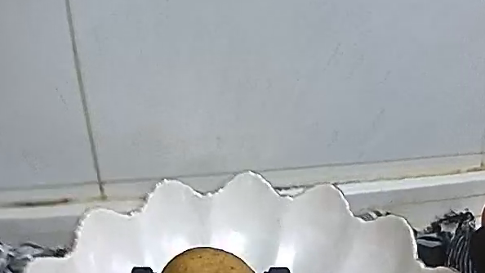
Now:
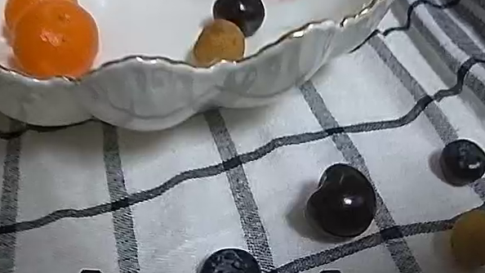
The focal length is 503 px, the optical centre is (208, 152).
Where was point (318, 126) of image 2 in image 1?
out of view
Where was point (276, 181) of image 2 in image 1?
out of view
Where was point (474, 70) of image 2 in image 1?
out of view
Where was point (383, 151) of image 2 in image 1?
out of view
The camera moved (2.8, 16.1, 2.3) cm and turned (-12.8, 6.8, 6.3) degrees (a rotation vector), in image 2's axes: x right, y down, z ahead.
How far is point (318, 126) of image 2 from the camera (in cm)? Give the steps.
Same point in image 1: out of view, so can't triangulate
Depth by eye ≈ 23.9 cm
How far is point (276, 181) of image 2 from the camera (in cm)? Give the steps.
Same point in image 1: out of view, so can't triangulate
Depth by eye ≈ 21.6 cm
